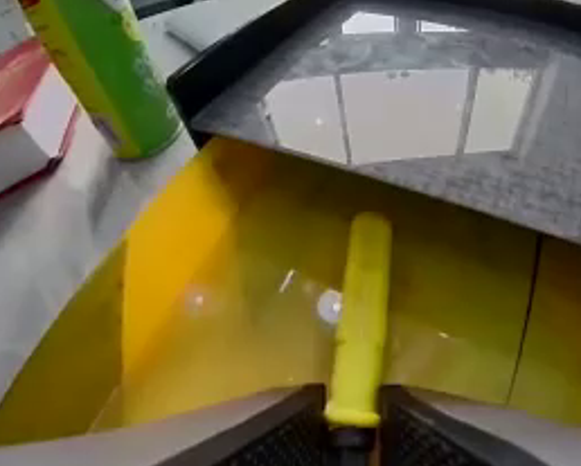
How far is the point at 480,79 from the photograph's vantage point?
113mm

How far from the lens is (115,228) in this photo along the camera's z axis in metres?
0.194

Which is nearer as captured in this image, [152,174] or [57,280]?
[57,280]

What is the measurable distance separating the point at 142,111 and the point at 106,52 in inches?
1.67

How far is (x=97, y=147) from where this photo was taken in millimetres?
251

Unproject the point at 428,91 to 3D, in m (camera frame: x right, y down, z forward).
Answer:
(0.051, -0.054, 0.114)

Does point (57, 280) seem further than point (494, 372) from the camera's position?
Yes

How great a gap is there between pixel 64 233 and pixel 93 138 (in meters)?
0.097

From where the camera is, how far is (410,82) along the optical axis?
11.9 cm

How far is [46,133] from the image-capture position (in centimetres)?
24.0

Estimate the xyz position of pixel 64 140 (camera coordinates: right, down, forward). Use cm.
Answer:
(-19.3, -7.5, 26.4)

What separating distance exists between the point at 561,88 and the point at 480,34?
0.166ft

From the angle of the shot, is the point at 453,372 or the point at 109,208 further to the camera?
the point at 109,208

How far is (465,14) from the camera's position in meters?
0.144

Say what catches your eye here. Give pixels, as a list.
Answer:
- drawer (190, 309)
- screwdriver (359, 309)

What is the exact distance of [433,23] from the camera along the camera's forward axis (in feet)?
0.469

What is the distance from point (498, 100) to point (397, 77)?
4.0 cm

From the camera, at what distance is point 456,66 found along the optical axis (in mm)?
120
